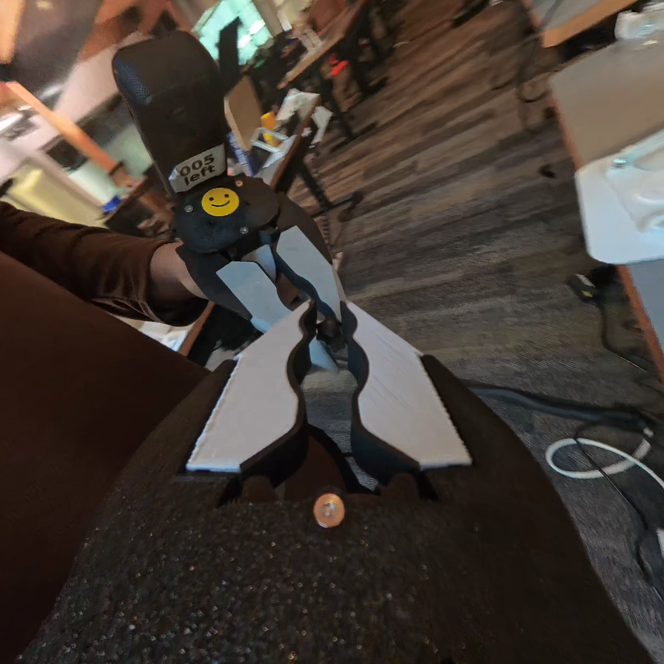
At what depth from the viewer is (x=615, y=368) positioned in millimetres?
826

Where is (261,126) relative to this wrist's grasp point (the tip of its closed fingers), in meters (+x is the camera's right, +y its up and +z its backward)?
(-0.399, 1.152, -1.428)

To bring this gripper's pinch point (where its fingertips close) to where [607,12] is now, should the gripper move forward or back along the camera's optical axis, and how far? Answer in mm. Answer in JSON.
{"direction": "forward", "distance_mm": 402}

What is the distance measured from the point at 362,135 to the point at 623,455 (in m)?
3.360

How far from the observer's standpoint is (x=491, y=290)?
118.9 centimetres

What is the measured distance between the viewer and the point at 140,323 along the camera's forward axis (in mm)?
1155

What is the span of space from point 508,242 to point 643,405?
797 millimetres

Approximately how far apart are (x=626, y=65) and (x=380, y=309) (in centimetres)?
108.2

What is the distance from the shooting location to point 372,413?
2.99 inches

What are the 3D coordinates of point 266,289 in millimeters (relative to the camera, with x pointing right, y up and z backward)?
(-43, 28, -181)

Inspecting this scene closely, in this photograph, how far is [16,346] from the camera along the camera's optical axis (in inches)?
6.60

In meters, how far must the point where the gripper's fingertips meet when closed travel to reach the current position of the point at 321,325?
0.014

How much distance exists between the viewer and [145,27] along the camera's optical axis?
439.9 centimetres

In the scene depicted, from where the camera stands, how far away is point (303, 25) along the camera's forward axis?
2.476 meters

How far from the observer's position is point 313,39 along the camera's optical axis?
2.555 metres

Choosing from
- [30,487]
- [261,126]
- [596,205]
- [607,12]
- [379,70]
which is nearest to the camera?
[30,487]

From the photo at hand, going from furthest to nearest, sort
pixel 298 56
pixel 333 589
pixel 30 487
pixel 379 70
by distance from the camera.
pixel 379 70, pixel 298 56, pixel 30 487, pixel 333 589

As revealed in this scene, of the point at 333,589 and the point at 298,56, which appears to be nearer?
the point at 333,589

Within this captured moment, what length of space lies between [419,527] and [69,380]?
22.6 centimetres

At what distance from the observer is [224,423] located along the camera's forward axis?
0.239ft

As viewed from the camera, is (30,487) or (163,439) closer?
(163,439)

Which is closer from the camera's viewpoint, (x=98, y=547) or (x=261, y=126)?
(x=98, y=547)

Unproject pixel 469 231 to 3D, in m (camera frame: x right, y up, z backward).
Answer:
(0.710, 0.519, -1.435)

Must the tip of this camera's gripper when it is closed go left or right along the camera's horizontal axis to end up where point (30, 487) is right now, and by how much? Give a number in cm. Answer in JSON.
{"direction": "left", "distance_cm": 15.9}

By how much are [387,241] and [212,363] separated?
1.486m

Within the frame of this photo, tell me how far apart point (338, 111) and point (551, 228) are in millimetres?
2610

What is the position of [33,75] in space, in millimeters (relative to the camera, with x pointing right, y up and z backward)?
(-4481, 3847, -4185)
